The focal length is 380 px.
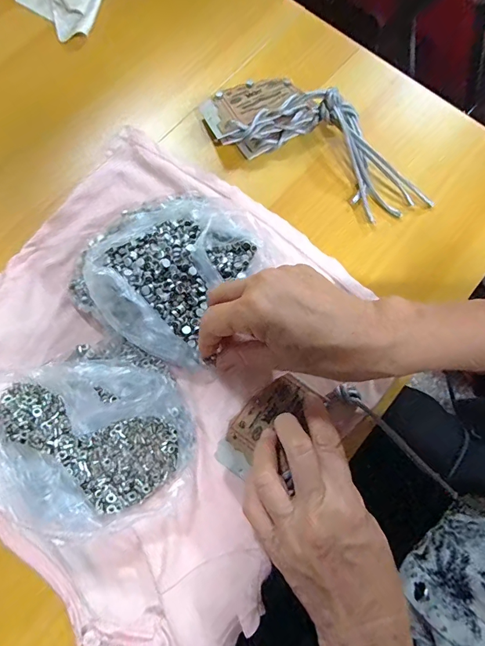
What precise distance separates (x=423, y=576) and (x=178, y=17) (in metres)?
0.558

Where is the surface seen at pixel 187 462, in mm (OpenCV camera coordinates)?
(-40, 102, 280)

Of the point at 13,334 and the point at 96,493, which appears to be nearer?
the point at 96,493

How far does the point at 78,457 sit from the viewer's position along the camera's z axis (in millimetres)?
276

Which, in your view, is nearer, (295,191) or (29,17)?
(295,191)

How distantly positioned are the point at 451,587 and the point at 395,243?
0.256m

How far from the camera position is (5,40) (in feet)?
1.250

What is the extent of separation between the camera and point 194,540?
10.56 inches

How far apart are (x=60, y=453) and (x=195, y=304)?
0.145 metres

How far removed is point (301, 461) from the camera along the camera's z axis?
0.237 m

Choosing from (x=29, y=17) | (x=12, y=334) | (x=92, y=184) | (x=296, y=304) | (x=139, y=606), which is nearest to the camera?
(x=296, y=304)

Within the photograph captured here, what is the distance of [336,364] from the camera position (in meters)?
0.225

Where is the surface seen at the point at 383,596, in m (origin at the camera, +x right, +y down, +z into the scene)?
(0.079, 0.153, 0.215)

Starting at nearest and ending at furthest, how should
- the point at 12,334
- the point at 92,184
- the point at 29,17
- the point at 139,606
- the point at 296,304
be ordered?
the point at 296,304, the point at 139,606, the point at 12,334, the point at 92,184, the point at 29,17

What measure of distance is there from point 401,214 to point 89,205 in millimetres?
271

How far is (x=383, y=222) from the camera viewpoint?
13.17 inches

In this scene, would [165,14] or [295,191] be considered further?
[165,14]

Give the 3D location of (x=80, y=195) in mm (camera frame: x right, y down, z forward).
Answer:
(-140, -110, 332)

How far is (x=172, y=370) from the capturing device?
0.961 ft

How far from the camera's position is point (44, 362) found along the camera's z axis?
293 mm

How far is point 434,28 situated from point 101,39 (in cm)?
85.8

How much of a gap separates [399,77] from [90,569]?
50.0 centimetres

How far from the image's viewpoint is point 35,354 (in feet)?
0.970
